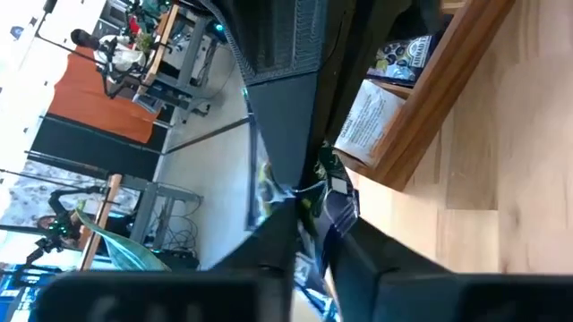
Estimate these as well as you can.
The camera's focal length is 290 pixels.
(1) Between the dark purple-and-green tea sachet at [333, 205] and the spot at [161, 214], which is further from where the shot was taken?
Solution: The spot at [161, 214], I'd say.
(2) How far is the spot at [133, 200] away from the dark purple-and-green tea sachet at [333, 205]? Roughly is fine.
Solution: Around 3.4 m, point to point.
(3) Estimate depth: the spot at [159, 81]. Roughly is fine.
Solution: The depth is 3.3 m.
